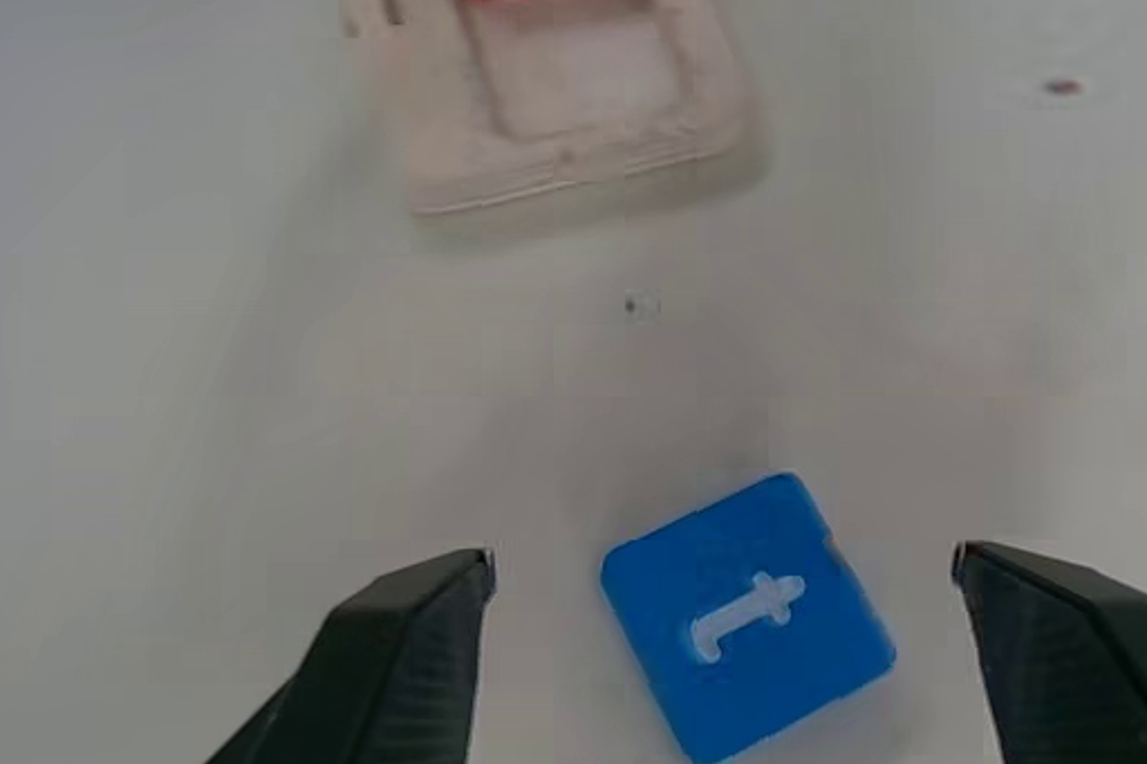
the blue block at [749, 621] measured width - 3 centimetres
